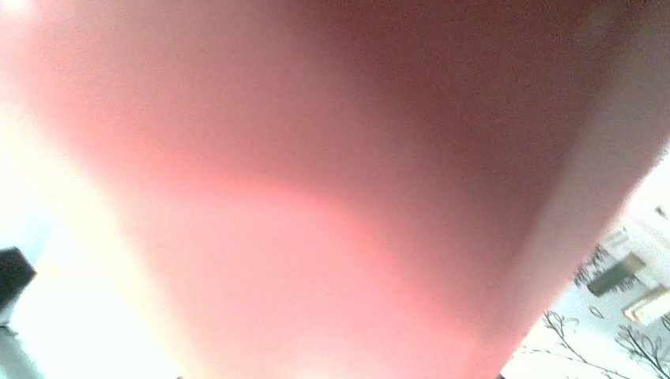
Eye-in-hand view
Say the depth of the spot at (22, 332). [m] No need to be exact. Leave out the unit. 0.36
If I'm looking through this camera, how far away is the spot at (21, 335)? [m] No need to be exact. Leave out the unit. 0.36
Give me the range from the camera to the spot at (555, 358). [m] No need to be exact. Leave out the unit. 0.16
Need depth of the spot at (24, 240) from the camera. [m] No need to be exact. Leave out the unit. 0.40
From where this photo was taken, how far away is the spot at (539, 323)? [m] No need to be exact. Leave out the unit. 0.16
